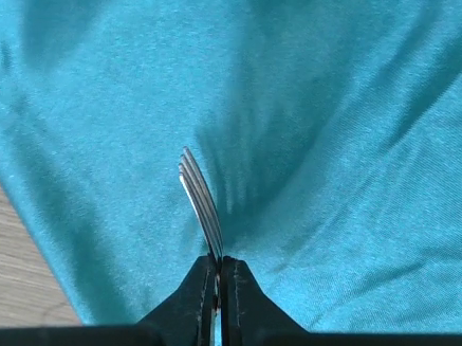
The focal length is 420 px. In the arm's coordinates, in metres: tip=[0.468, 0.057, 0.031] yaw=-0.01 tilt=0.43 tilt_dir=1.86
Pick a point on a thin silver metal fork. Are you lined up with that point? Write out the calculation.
Thin silver metal fork: pixel (200, 203)
Where the gripper would land: (228, 249)
Offset right in the picture ≈ -0.009 m
Offset up in the picture ≈ 0.023 m
Picture right, in the arm's axes = (cos(yaw), sin(yaw)) = (cos(-0.01), sin(-0.01)) = (1.000, -0.010)
Picture up, in the arm's axes = (-sin(yaw), cos(yaw)) = (0.010, 1.000)
Move = offset right × picture right + offset up × picture up = -0.009 × (1.000, -0.010) + 0.023 × (0.010, 1.000) = (-0.009, 0.023) m
Target = tip + move = (0.468, 0.057) + (-0.009, 0.023) = (0.459, 0.080) m
Distance to move = √((-0.009)² + 0.023²) = 0.025 m
Lined up (within 0.02 m)? 0.025 ≥ 0.02, so no
